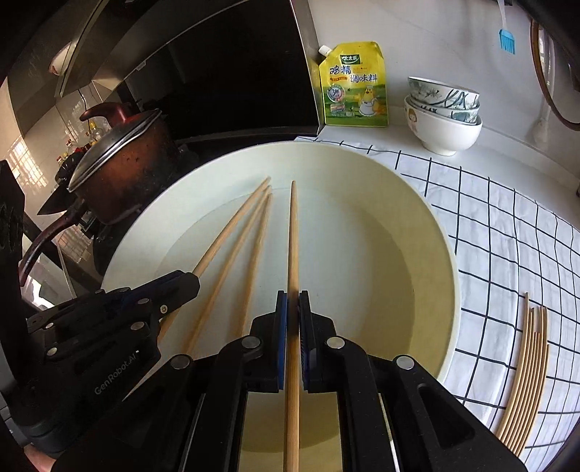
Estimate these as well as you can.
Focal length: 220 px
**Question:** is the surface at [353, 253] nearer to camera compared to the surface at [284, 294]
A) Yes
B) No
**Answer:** B)

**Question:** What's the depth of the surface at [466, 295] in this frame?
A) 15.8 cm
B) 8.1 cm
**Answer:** A)

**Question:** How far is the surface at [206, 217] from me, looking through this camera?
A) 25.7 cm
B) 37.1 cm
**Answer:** A)

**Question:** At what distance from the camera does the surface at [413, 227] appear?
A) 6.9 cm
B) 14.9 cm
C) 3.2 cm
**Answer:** B)

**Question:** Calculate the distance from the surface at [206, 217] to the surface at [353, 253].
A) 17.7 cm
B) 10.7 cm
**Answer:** A)

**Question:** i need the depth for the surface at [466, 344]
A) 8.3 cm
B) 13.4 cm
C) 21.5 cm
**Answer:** B)

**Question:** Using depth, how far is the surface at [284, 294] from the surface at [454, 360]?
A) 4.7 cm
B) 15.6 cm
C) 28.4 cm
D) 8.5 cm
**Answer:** B)

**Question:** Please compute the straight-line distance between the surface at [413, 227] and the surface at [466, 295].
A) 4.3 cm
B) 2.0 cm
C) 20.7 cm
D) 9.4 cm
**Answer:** D)

